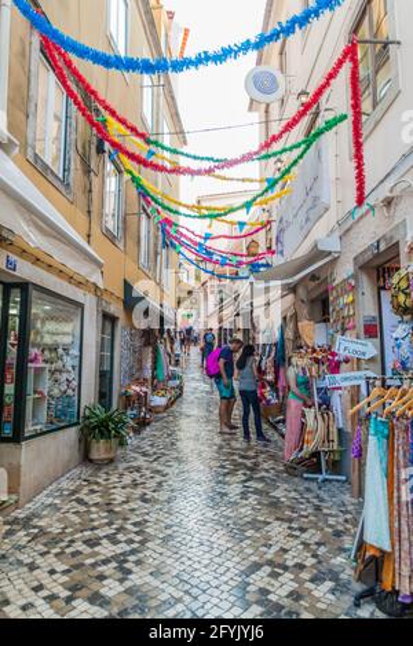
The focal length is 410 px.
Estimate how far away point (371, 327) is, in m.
5.01
